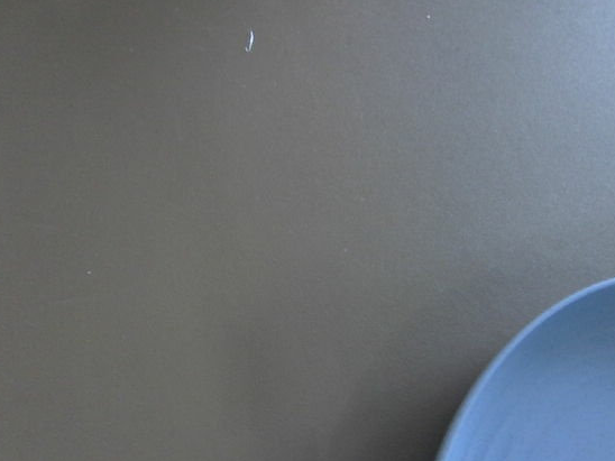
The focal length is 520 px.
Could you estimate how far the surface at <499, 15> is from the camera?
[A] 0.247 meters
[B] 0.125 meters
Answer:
[A] 0.247 meters
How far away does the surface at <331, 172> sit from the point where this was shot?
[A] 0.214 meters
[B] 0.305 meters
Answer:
[A] 0.214 meters
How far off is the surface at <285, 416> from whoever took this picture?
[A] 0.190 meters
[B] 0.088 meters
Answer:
[A] 0.190 meters
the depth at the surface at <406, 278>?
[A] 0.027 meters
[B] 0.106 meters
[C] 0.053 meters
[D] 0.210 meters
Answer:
[D] 0.210 meters
